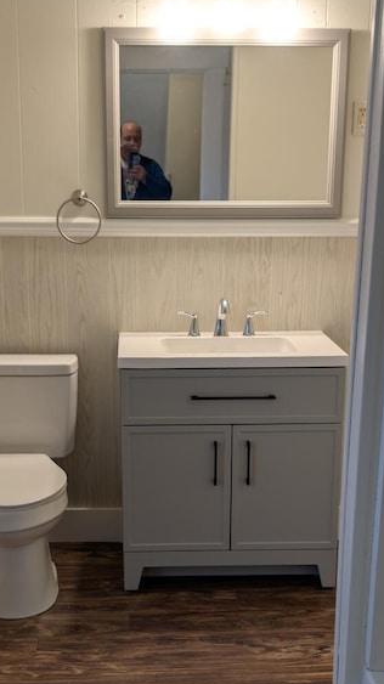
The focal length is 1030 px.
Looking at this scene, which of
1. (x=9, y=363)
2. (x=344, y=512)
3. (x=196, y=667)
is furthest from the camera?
(x=9, y=363)

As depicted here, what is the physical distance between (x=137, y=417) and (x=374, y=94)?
158 cm

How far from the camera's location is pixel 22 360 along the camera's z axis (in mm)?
3646

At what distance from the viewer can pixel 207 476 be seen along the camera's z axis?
3.45 m

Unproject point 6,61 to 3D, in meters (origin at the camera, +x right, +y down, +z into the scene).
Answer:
(-0.63, -0.95, 3.63)

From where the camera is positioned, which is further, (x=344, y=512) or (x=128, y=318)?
(x=128, y=318)

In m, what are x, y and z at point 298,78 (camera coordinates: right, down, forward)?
(0.36, -0.90, 3.71)

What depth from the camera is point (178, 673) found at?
116 inches

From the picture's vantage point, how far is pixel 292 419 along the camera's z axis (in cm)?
345

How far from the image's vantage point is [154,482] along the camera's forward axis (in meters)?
3.44

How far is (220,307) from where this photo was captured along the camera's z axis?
3.71 meters

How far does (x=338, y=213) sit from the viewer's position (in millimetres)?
3796

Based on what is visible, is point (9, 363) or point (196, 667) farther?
point (9, 363)

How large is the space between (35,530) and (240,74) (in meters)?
1.70

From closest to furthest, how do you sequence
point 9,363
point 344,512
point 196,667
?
1. point 344,512
2. point 196,667
3. point 9,363

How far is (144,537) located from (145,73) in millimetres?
1580

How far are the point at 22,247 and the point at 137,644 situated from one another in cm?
148

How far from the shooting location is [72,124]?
3.69 meters

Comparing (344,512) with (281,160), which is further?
(281,160)

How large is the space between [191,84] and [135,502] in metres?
1.44

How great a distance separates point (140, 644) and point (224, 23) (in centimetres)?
209

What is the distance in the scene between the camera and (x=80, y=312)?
380 centimetres

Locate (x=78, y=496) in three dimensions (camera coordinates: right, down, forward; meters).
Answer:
(-0.44, 0.59, 3.93)
